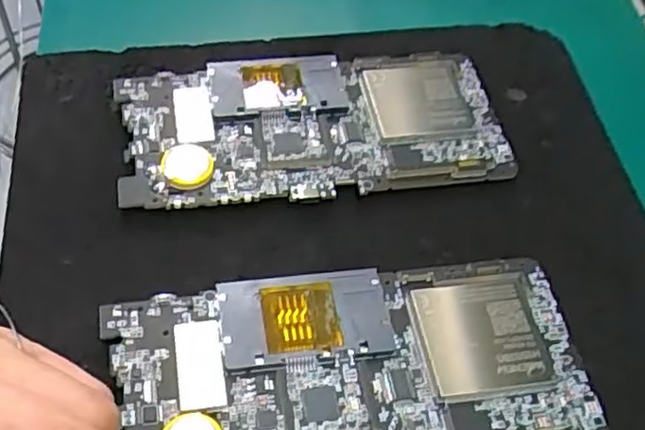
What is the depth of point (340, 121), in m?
0.258
